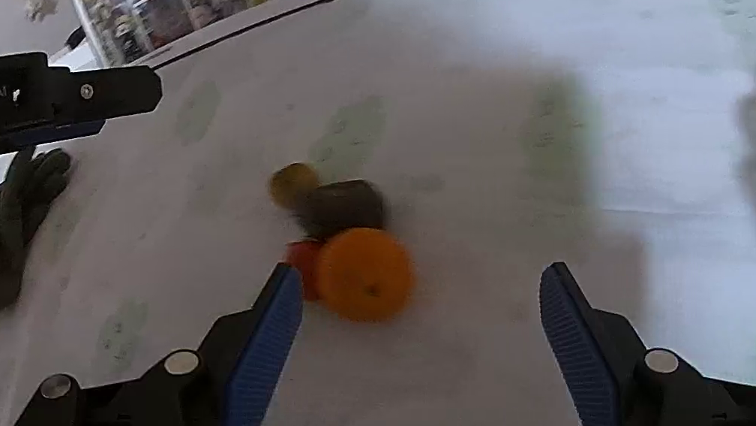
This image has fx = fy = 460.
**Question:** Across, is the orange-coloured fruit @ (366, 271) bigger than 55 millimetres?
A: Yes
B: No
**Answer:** B: No

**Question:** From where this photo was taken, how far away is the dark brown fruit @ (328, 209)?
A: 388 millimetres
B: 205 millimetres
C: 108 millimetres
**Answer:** B: 205 millimetres

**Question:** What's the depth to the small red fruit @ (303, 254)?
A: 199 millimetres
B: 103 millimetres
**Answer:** A: 199 millimetres

